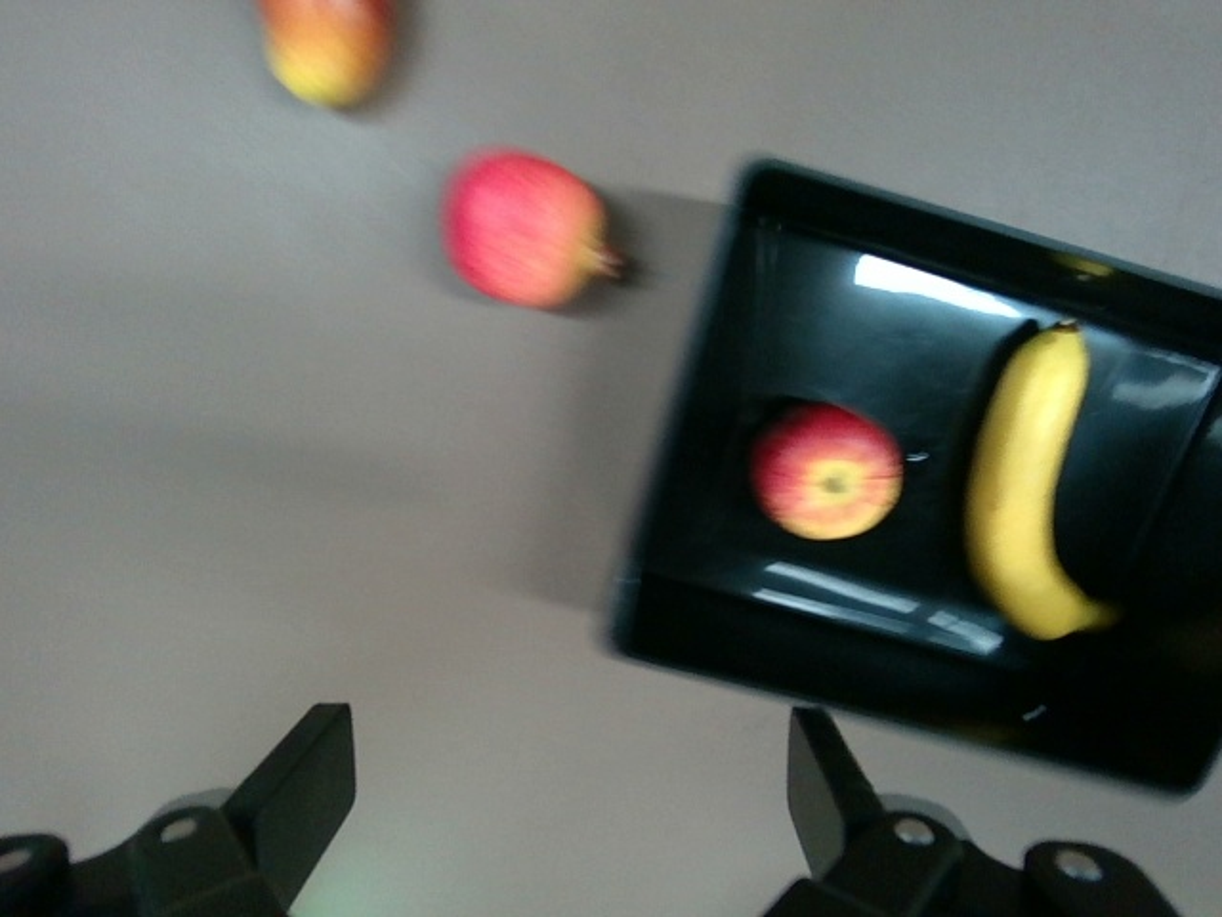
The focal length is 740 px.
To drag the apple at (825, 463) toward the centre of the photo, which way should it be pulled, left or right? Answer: left
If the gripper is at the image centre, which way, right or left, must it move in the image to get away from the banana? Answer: left
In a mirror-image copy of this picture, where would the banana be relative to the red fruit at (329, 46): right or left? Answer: left
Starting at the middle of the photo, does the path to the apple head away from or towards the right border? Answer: towards
